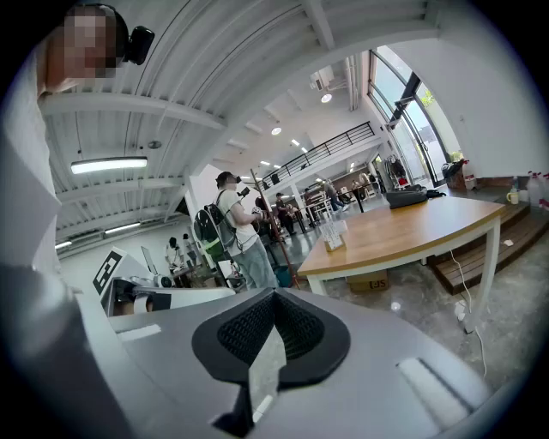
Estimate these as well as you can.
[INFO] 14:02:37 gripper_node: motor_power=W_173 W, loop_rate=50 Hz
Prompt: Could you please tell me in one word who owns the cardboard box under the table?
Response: Unknown

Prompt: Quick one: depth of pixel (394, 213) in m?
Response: 0.73 m

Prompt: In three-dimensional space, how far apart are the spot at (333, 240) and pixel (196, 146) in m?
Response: 2.73 m

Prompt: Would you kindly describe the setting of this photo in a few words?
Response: A spacious indoor room with white walls

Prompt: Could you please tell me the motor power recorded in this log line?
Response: The recorded motor power is W_173 W.

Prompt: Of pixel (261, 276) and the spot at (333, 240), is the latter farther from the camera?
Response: no

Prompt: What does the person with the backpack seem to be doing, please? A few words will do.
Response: Standing near a wooden-topped table

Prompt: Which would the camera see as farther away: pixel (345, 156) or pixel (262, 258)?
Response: pixel (345, 156)

